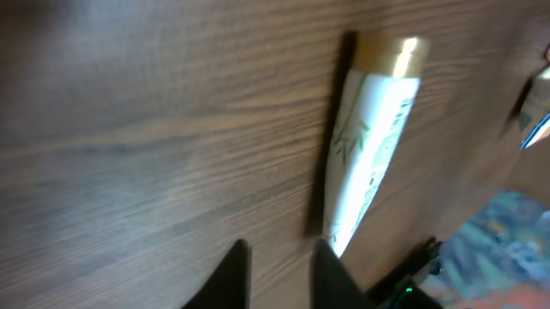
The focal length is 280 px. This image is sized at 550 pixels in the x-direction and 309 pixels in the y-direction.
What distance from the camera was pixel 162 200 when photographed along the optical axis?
167mm

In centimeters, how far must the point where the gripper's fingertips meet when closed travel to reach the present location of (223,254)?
13.5

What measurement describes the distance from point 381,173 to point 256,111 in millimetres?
124

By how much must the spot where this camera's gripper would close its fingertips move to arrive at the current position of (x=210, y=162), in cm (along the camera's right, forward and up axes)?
(-4.0, 8.0, 2.9)

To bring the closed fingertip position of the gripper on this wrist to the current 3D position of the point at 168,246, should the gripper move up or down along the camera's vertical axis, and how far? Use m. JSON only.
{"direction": "down", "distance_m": 0.027}

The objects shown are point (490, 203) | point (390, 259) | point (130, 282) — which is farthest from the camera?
point (490, 203)

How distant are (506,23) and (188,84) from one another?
412 mm

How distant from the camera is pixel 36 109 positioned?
11.5cm

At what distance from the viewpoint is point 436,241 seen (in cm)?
57.3

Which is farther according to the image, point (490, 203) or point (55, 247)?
point (490, 203)

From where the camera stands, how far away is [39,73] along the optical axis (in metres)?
0.111

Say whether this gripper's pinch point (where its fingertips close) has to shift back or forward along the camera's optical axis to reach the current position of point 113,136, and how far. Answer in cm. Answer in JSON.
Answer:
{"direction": "forward", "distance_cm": 4.1}

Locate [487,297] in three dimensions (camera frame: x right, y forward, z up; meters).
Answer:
(0.733, 0.957, -0.494)

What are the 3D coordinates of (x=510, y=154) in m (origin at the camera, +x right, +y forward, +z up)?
(0.565, 0.665, 0.000)

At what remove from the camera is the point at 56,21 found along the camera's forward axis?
0.352 feet

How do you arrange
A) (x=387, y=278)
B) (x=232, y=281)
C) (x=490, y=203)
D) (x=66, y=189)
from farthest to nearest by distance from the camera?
(x=490, y=203) > (x=387, y=278) > (x=66, y=189) > (x=232, y=281)

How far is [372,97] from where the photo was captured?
192 mm

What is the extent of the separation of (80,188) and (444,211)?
0.582 meters

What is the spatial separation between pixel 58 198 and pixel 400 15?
262 millimetres

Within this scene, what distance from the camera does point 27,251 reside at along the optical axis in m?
0.135

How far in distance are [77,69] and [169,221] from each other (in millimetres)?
99

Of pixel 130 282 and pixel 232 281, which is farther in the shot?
pixel 130 282

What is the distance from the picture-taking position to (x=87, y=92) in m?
0.123

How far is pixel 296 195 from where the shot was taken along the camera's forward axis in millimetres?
240

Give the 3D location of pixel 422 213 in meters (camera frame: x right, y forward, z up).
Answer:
(0.240, 0.455, -0.095)

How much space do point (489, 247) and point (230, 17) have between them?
1.109 metres
